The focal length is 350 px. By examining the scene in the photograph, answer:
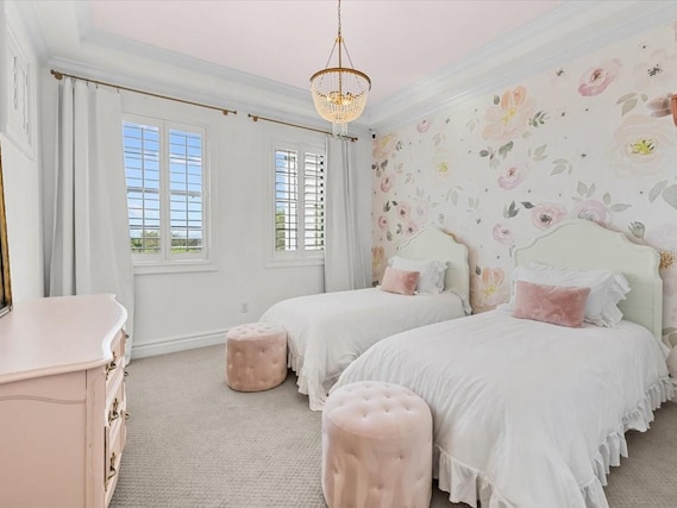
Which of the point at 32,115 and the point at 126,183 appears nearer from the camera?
the point at 32,115

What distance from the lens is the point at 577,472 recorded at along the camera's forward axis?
137 cm

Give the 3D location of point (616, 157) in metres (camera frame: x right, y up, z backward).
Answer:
(2.06, 0.71, -2.65)

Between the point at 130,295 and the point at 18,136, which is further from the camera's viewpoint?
the point at 130,295

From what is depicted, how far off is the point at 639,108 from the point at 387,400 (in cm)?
272

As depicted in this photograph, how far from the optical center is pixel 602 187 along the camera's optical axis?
2.73 metres

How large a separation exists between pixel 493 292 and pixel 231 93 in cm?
330

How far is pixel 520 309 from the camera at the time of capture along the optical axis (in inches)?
100.0

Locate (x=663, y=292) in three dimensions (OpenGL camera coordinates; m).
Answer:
(2.23, -0.26, -2.47)

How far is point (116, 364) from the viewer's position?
136cm

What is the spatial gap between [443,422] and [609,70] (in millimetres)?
2852

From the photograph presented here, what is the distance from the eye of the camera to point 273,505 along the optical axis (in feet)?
4.99

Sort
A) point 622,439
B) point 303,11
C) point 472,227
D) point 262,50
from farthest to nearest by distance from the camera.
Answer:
point 472,227, point 262,50, point 303,11, point 622,439

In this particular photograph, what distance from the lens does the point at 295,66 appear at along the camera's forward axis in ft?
10.9

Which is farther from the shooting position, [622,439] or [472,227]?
[472,227]

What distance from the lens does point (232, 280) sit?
3842 millimetres

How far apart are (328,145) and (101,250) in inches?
106

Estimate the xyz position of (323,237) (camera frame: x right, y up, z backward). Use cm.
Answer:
(-20, 21, -451)

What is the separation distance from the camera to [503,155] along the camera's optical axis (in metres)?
3.35

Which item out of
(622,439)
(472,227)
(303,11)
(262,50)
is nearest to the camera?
(622,439)

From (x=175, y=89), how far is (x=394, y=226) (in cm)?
286

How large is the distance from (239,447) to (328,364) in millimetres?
807

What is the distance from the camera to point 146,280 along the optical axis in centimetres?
337
